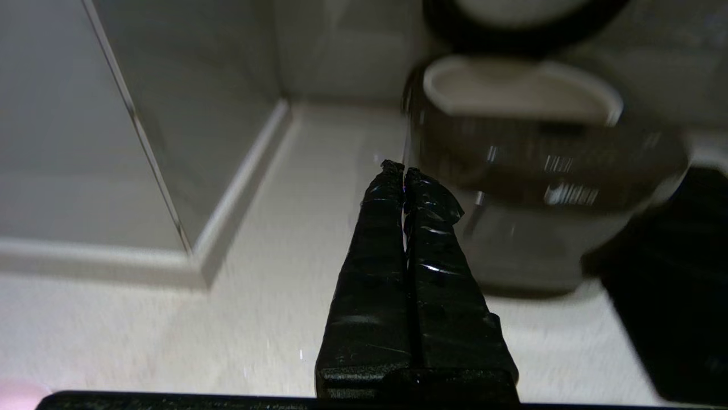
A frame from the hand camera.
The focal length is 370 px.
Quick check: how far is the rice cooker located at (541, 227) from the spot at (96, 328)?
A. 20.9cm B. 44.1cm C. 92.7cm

B

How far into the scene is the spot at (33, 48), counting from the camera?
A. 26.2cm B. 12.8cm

A

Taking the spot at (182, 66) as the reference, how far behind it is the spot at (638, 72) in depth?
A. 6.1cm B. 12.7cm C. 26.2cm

C

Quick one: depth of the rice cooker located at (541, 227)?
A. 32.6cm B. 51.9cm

A

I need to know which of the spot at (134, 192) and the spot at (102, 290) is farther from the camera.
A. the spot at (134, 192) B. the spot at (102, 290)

B

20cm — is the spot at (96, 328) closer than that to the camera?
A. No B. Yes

A

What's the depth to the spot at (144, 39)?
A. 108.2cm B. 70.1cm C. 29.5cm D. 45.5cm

C

